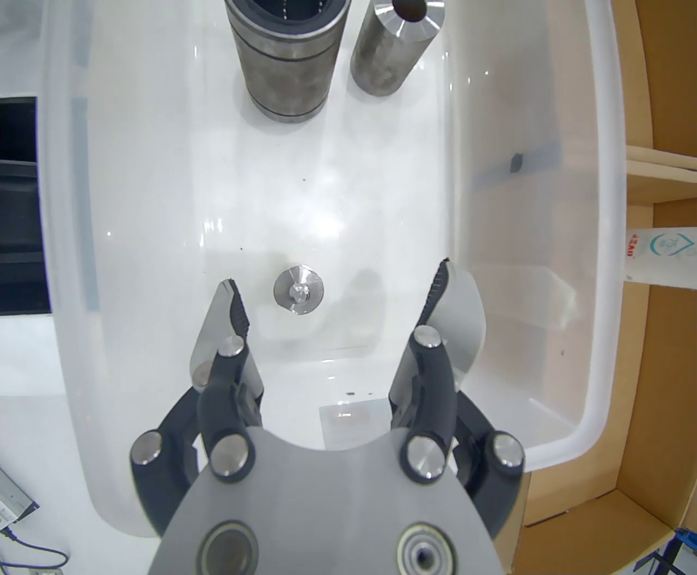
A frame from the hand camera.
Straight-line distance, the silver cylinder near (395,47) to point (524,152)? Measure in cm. about 8.3 cm
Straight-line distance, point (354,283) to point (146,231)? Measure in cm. about 13.0 cm
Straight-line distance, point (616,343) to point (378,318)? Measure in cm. about 12.3 cm
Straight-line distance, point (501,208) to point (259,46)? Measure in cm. about 14.1 cm
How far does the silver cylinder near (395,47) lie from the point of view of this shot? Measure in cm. about 12.5 cm
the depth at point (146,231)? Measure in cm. about 15.1 cm
